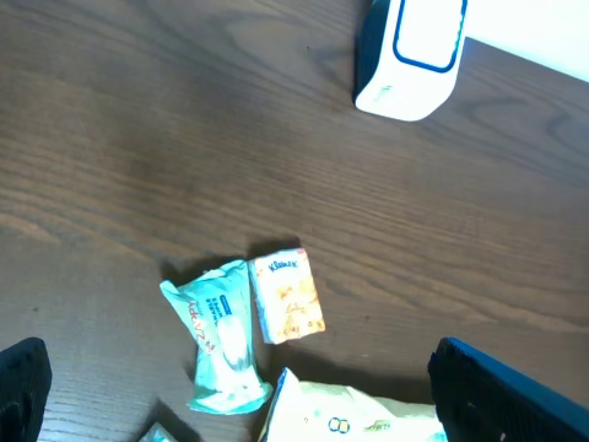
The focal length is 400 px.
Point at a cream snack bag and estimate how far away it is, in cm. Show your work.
Position in the image: (286, 294)
Edges: (275, 253), (296, 338)
Apparent size = √((296 − 275)² + (338 − 253)²) = 88 px
Physical size ≈ 7.3 cm
Distance from the camera = focal length × physical size / apparent size = 400 × 7.3 / 88 = 33.2 cm
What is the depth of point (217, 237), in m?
0.363
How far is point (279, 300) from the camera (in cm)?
33.3
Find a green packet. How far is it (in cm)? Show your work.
Position in the image: (210, 301)
Edges: (203, 275), (236, 413)
Apparent size = √((236 − 203)² + (413 − 275)²) = 142 px
Physical size ≈ 10.8 cm
Distance from the camera = focal length × physical size / apparent size = 400 × 10.8 / 142 = 30.4 cm
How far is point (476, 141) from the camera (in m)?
0.471
